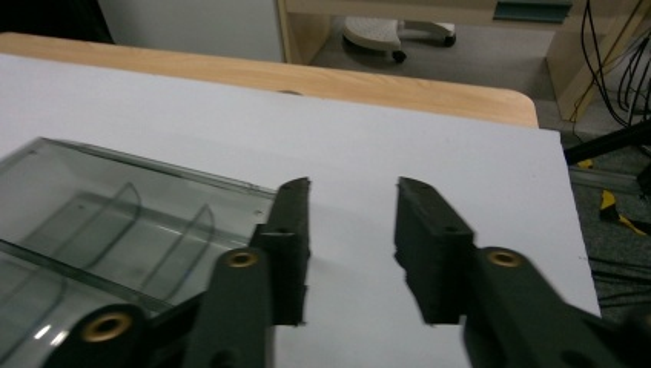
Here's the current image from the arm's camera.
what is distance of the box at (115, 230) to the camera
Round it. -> 22 cm
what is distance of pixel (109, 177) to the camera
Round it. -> 26 cm
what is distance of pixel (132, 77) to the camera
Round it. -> 37 cm
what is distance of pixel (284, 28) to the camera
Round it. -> 135 cm
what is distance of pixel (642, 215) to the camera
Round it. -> 101 cm
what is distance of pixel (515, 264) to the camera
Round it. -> 7 cm
